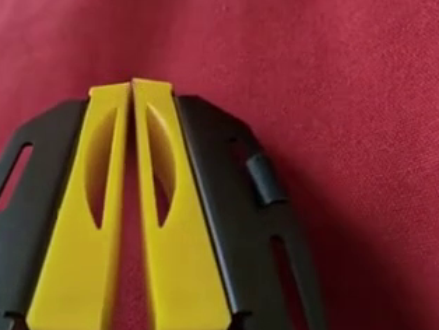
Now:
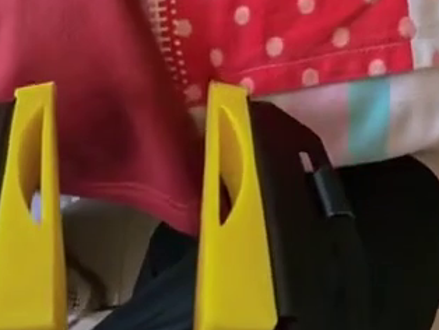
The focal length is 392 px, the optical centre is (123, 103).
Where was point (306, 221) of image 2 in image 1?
on the gripper
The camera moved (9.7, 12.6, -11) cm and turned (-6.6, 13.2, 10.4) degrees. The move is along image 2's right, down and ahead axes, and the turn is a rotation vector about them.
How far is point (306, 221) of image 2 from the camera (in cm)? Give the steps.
Same point in image 1: it moves with the camera, so can't triangulate
Depth by eye ≈ 7.5 cm
